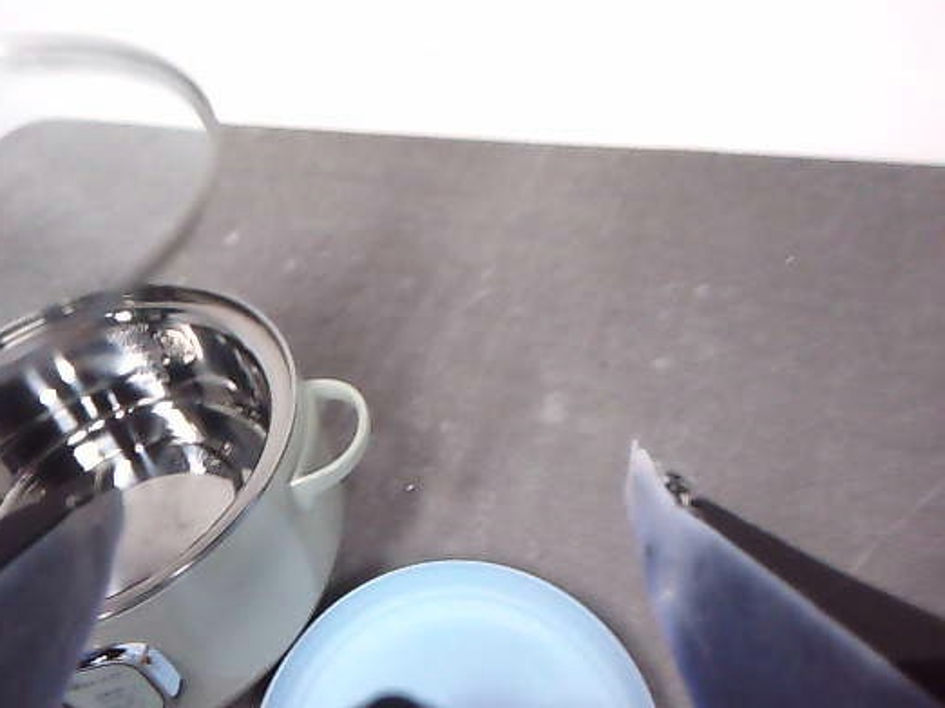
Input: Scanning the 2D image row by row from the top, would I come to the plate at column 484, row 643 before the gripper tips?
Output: no
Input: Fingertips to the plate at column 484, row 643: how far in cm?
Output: 35.1
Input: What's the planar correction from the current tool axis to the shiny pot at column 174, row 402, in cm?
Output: left by 13.3 / down by 16.5
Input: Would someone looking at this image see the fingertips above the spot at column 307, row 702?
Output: yes
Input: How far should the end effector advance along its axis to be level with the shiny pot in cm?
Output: 36.4
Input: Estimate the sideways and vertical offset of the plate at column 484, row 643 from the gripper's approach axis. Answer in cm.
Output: right by 5.7 / down by 25.0
